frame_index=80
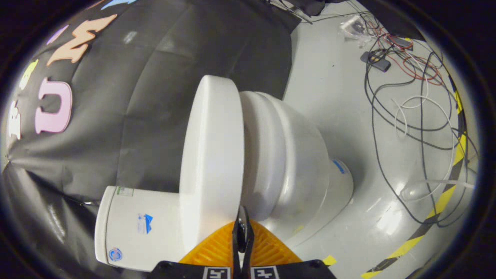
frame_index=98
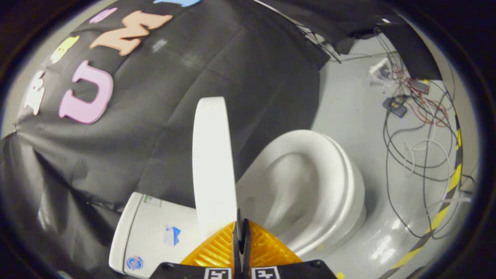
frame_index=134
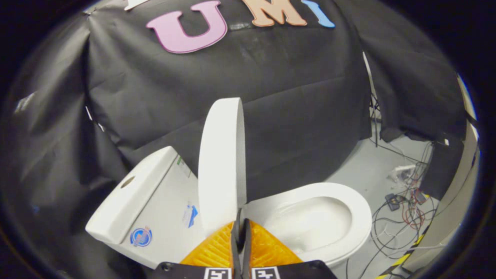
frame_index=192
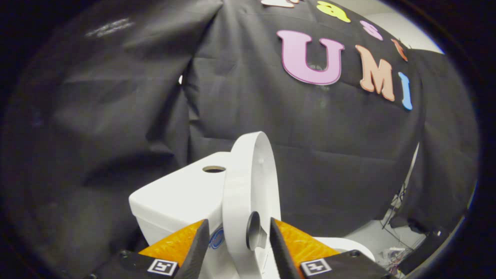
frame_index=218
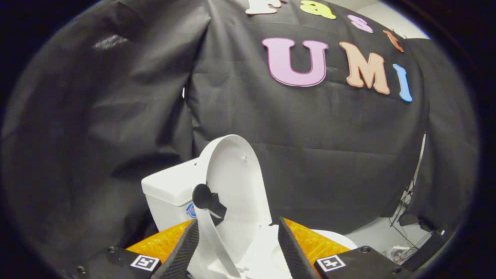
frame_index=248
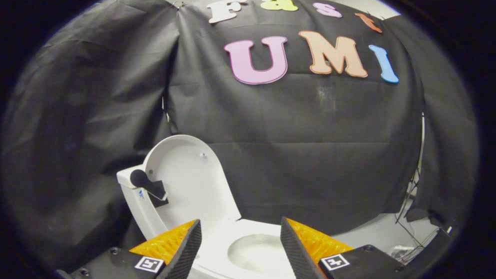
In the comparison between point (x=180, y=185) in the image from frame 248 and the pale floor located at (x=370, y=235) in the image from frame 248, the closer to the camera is point (x=180, y=185) in the image from frame 248.
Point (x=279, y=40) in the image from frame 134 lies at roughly 59.8 cm from the camera.
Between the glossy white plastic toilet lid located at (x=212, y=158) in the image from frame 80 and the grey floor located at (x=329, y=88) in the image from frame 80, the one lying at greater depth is the grey floor.
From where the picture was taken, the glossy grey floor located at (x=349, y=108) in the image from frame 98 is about 74.2 cm away.
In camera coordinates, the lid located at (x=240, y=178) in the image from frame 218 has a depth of 49.6 cm.
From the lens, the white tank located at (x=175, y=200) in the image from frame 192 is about 16.3 cm away.
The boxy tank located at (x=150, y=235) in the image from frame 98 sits 29.6 cm from the camera.
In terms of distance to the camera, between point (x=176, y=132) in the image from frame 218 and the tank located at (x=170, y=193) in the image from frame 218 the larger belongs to point (x=176, y=132) in the image from frame 218.
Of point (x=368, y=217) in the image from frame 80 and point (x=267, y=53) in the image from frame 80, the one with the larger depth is point (x=267, y=53) in the image from frame 80.
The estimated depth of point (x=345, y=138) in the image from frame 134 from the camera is 89.9 cm.
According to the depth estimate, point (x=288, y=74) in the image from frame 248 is 69.7 cm from the camera.
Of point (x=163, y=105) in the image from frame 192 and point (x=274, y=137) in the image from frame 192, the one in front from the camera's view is point (x=163, y=105) in the image from frame 192.
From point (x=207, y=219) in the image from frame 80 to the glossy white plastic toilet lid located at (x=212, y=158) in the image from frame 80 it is 6.2 cm.
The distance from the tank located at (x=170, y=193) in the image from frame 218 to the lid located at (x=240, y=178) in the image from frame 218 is 26.5 cm.
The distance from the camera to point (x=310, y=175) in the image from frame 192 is 67.5 cm.
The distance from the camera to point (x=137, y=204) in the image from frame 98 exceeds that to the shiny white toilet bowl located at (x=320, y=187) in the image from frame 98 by 12.3 cm.
